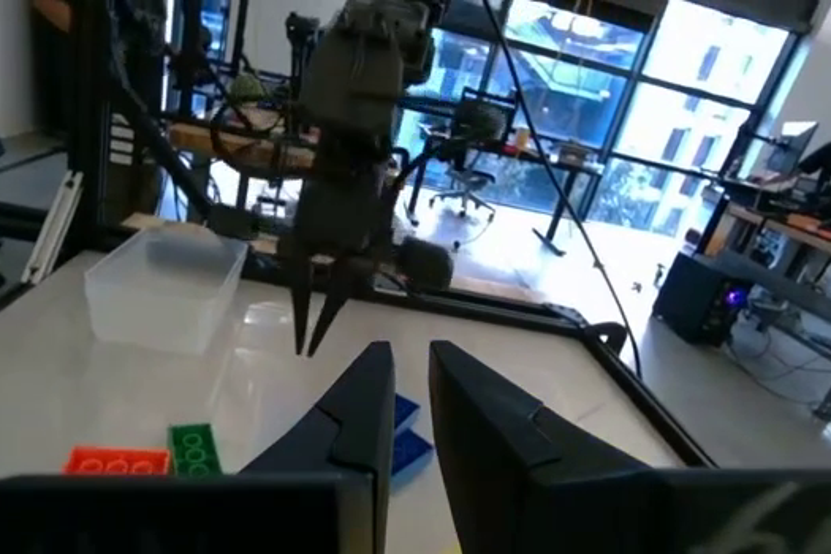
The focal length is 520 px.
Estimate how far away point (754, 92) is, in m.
4.38
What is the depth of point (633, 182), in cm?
450.2
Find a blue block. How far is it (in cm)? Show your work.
Location: (412, 450)
Opposite edges: (410, 480), (414, 434)
Span in pixels = √((414 - 410)² + (480 - 434)²) = 46 px
True span ≈ 3.7 cm
Distance = focal length · true span / span in pixels = 520 · 3.7 / 46 = 41.8 cm
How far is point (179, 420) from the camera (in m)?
0.43
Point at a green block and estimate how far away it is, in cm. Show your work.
Location: (190, 437)
Opposite edges: (173, 454), (215, 446)
Span in pixels = √((215 - 173)² + (454 - 446)²) = 43 px
True span ≈ 2.9 cm
Distance = focal length · true span / span in pixels = 520 · 2.9 / 43 = 35.1 cm
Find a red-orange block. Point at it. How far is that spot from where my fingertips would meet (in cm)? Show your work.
Where the fingertips would meet: pixel (422, 368), depth ≈ 10.9 cm
Red-orange block: pixel (92, 459), depth ≈ 34.4 cm
Ahead = object depth - fingertip depth = 34.4 - 10.9 = 23.5 cm
Right of the fingertips ≈ -19.8 cm
Down from the fingertips ≈ 10.2 cm
Distance = √(ahead² + right² + down²) = √(23.5² + (-19.8)² + 10.2²) = 32.4 cm
